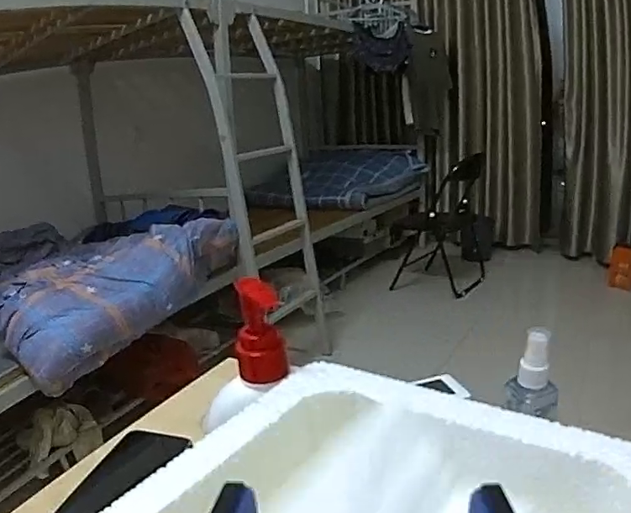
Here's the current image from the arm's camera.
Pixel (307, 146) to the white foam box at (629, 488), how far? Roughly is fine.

The distance is about 3.9 m.

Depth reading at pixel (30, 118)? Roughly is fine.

Somewhere near 2.1 m.

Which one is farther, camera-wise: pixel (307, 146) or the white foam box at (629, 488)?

Pixel (307, 146) is farther.

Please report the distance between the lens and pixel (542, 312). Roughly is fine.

Somewhere near 2.4 m.

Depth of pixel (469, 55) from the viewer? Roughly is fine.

3.3 m, roughly.

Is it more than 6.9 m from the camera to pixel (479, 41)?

no

